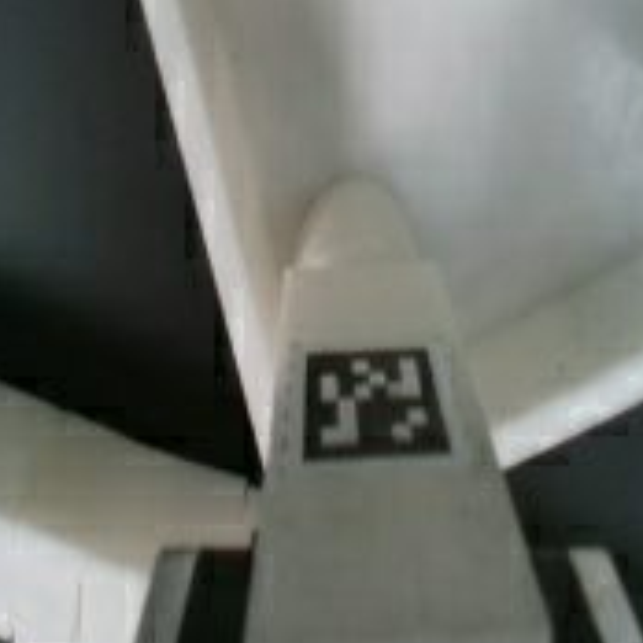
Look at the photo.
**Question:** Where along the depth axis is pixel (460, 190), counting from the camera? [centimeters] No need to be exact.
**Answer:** Around 15 centimeters.

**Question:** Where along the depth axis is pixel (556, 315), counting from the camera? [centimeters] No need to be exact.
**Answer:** Depth: 15 centimeters.

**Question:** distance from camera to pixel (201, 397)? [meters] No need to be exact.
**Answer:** 0.17 meters, roughly.

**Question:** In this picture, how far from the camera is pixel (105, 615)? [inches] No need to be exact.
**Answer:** That's 6 inches.

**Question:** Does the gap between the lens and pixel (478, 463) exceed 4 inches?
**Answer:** no

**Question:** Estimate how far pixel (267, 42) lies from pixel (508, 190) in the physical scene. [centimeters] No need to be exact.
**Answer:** About 6 centimeters, straight-line.

